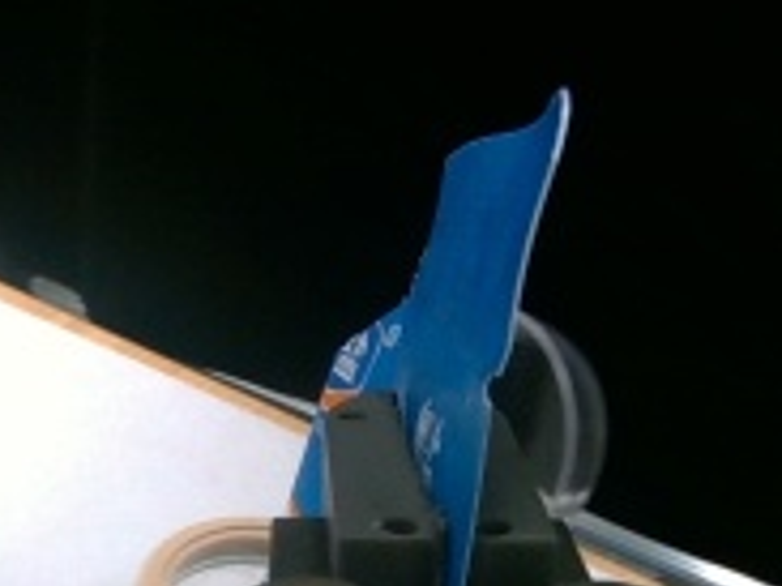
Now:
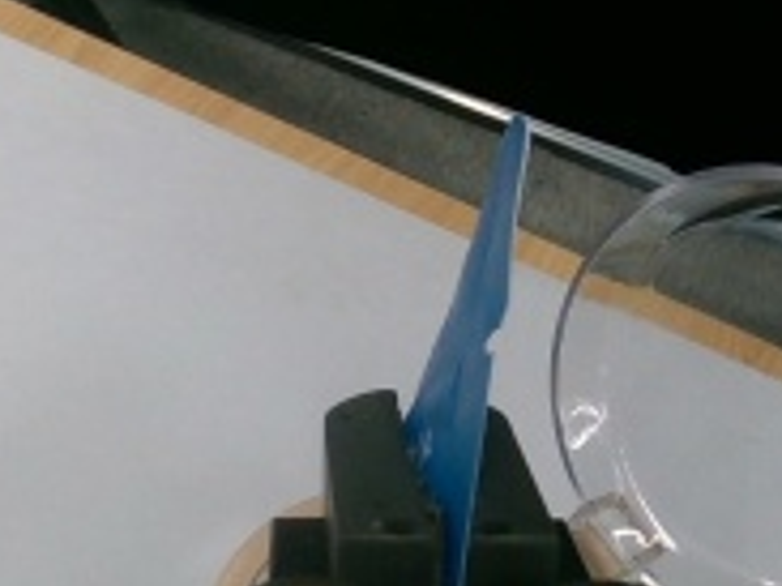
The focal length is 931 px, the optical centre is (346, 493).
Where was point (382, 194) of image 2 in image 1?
[287, 427]
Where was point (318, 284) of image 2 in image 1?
[234, 474]
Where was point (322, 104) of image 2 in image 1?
hidden
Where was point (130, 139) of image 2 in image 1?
[101, 375]
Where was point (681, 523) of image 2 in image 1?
hidden
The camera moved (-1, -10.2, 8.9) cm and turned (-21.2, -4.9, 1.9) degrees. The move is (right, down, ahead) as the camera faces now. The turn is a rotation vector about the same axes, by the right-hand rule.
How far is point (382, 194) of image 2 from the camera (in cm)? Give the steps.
In image 1: (287, 427)
Lens distortion: small
Without the rotation = (287, 427) rotated by (21.2, 4.9, -1.9) degrees = (357, 55)
Disparity in y = 55 - 194 = -139 px
Pixels from centre = 55 - 493 = -438 px
Depth = (focal length · move down - pixels from centre · move ahead) / disparity = (931 · (-10.2) - (-438) · 8.9) / (-139) = (-9496.2 - (-3898.2)) / (-139) = -5598 / (-139) = 40.3 cm
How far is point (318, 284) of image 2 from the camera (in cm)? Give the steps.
In image 1: (234, 474)
Lens distortion: small
Without the rotation = (234, 474) rotated by (21.2, 4.9, -1.9) degrees = (303, 114)
Disparity in y = 114 - 284 = -170 px
Pixels from centre = 114 - 493 = -379 px
Depth = (focal length · move down - pixels from centre · move ahead) / disparity = (931 · (-10.2) - (-379) · 8.9) / (-170) = (-9496.2 - (-3373.1)) / (-170) = -6123.1 / (-170) = 36.0 cm
